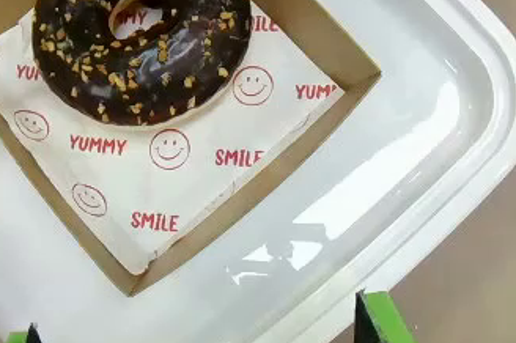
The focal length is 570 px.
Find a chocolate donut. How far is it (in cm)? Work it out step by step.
Position in the image: (142, 79)
Opposite edges: (33, 23), (250, 23)
Span in the image = 250 − 33 = 217 px
True span ≈ 8.8 cm
Depth = focal length × true span / span in the image = 570 × 8.8 / 217 = 23.1 cm
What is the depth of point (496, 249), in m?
0.222
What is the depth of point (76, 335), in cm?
23.8
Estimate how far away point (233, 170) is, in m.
0.235
